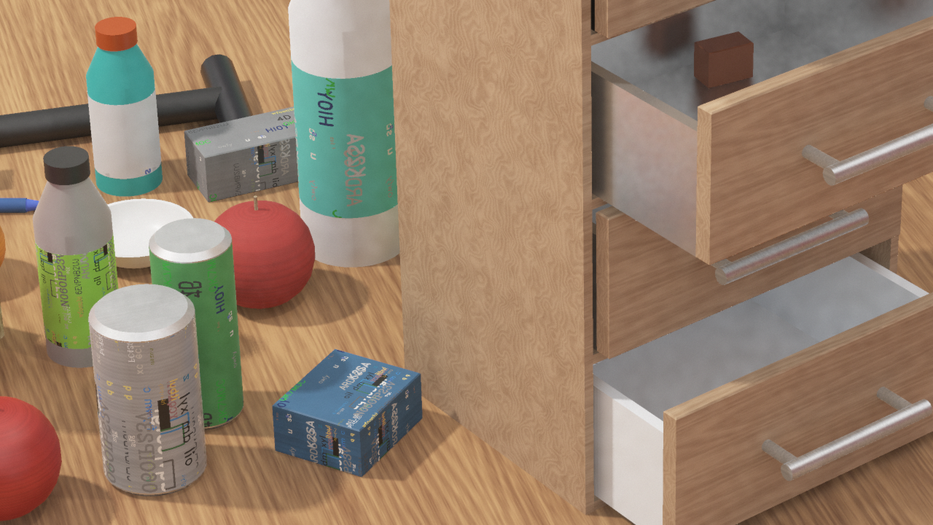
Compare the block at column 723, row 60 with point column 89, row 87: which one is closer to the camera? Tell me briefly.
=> The block at column 723, row 60 is nearer the lens.
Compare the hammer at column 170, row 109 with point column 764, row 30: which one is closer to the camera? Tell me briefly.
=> Point column 764, row 30 is nearer the lens.
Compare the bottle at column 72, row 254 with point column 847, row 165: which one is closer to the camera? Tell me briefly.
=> Point column 847, row 165 is nearer the lens.
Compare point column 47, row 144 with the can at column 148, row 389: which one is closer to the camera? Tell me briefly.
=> The can at column 148, row 389 is nearer the lens.
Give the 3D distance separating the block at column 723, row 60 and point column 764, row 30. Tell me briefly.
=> That's roughly 0.08 m.
